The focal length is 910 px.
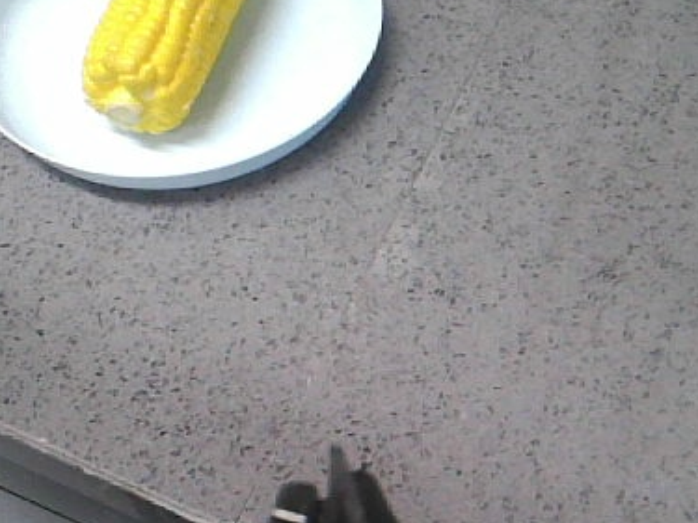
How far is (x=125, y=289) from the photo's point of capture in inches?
13.75

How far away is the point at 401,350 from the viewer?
0.33 m

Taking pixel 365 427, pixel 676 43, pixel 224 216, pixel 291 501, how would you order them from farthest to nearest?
pixel 676 43, pixel 224 216, pixel 365 427, pixel 291 501

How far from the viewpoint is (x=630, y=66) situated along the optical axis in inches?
16.11

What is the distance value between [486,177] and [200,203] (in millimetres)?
117

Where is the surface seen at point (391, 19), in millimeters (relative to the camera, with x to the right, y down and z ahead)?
(19, -111, 429)

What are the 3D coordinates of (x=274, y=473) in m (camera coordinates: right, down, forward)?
(-0.025, 0.072, 0.307)

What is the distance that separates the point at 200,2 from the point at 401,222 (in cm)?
12.0

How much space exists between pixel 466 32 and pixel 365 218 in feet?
0.37

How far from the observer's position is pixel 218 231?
14.32 inches

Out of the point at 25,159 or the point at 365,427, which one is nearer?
the point at 365,427

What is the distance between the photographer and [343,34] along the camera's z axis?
0.41m

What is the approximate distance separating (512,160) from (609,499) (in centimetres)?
14.5

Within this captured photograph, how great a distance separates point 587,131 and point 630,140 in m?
0.02

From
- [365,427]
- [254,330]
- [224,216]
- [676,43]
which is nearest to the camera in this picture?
[365,427]

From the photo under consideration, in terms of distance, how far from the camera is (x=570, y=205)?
0.37 m

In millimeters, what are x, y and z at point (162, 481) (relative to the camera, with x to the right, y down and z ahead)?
(-63, 74, 306)

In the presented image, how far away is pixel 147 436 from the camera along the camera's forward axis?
1.033 feet

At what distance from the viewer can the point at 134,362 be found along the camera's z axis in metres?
0.33

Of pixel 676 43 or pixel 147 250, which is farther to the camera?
pixel 676 43

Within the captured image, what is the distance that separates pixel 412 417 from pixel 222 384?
69mm

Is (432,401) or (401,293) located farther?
(401,293)

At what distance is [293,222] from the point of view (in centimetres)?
36.5
